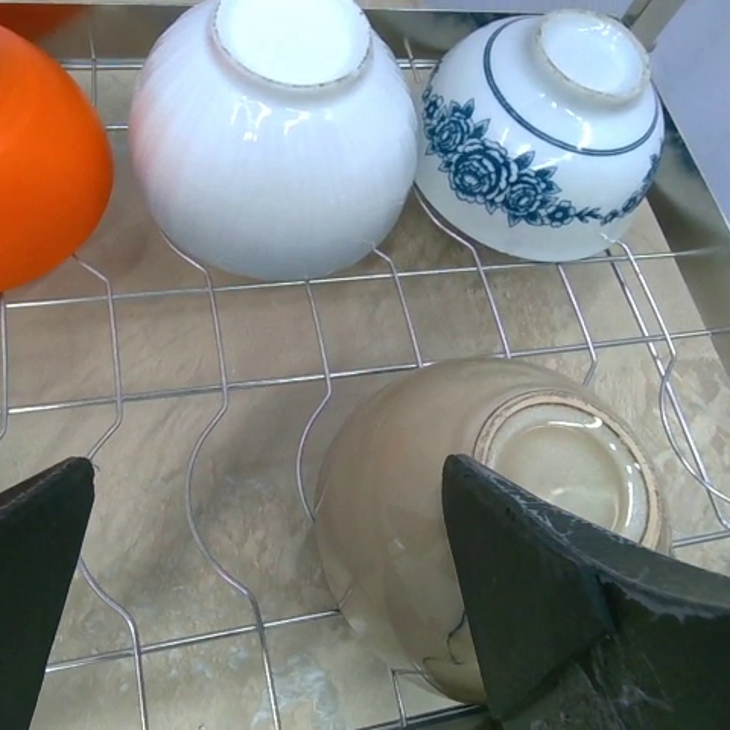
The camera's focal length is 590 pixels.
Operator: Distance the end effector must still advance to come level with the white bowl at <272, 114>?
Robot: About 10.8 cm.
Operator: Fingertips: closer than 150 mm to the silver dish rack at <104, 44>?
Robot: No.
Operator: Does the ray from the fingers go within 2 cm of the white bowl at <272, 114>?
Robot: No.
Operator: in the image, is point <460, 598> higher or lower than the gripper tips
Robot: Lower.
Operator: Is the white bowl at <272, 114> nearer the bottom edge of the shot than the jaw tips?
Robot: No.
